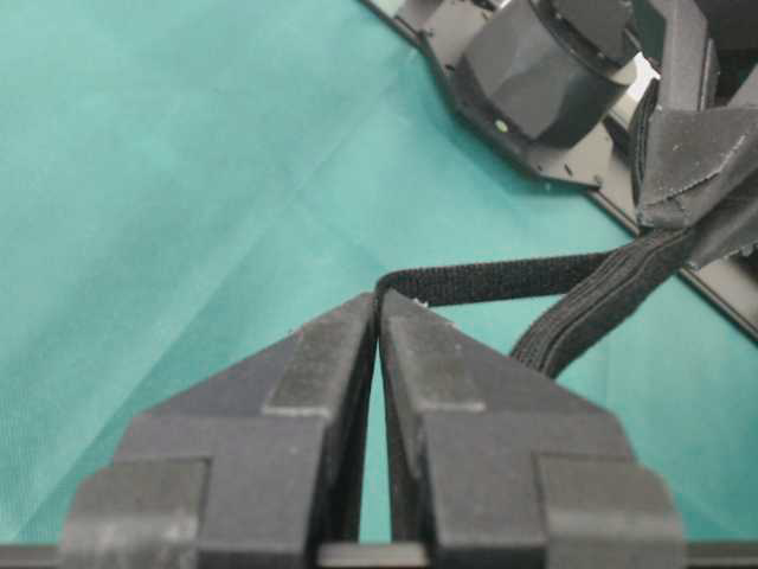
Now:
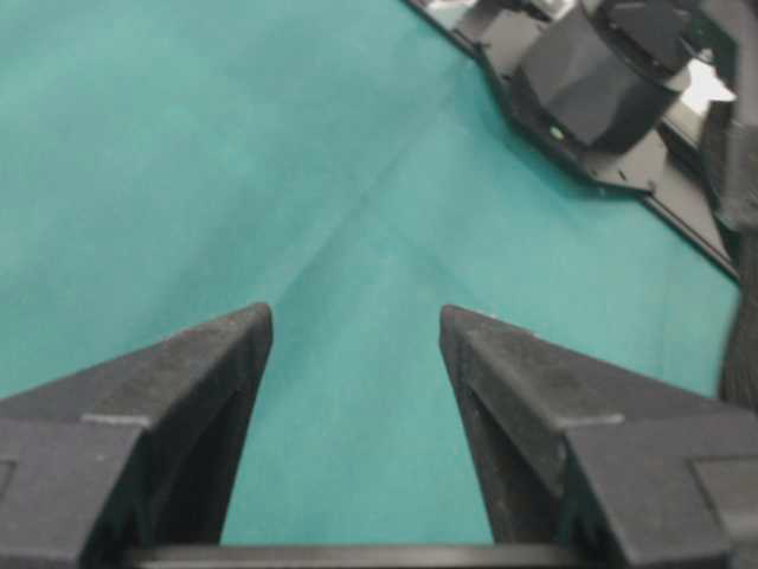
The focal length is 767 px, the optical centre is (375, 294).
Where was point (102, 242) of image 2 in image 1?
[3, 243]
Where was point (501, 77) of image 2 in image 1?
[445, 67]
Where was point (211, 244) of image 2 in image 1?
[128, 245]
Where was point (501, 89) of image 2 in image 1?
[445, 80]
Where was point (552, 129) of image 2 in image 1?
[497, 122]
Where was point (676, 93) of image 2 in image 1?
[622, 85]
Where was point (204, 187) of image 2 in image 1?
[121, 182]
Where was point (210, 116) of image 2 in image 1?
[130, 105]
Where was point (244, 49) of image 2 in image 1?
[169, 33]
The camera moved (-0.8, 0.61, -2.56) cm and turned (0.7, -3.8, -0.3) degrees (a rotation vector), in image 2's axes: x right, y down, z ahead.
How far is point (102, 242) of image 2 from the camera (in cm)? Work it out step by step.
Same point in image 1: (3, 243)
Lens distortion: small
With the camera's turn undone = (3, 243) rotated by (-0.7, 3.8, 0.3) degrees = (64, 252)
Disparity in x = 64 - 102 = -38 px
Pixels from centre = 64 - 375 = -311 px
Depth = (focal length · move right - pixels from centre · move ahead) / disparity = (767 · (-0.8) - (-311) · (-2.56)) / (-38) = (-613.6 - 796.16) / (-38) = -1409.76 / (-38) = 37.1 cm
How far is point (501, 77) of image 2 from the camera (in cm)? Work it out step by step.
Same point in image 1: (445, 67)
Lens distortion: small
With the camera's turn undone = (445, 67) rotated by (-0.7, 3.8, 0.3) degrees = (498, 76)
Disparity in x = 498 - 501 = -3 px, too small to triangulate
Depth ≈ 65.5 cm
